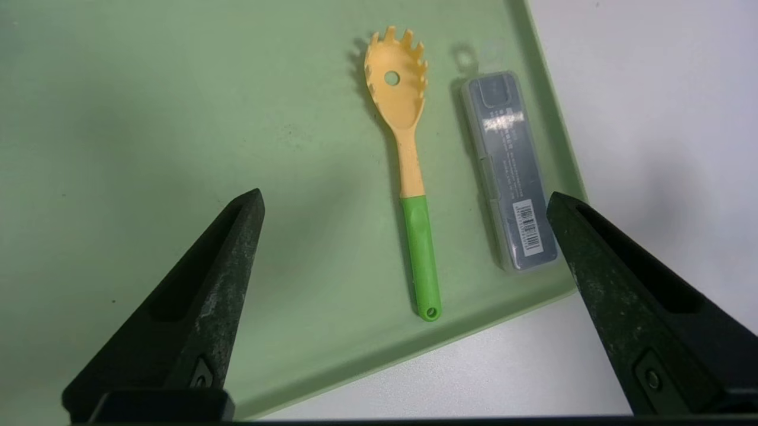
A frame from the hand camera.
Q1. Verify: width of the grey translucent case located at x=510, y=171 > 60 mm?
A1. no

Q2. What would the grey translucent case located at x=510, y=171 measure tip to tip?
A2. 12.4 cm

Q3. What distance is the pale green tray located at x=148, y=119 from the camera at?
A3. 21.9 cm

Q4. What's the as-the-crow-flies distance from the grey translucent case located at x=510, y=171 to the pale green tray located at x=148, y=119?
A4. 21.7 cm

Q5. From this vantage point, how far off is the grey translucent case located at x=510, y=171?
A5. 23.6 cm

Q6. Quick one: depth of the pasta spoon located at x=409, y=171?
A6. 22.8 cm

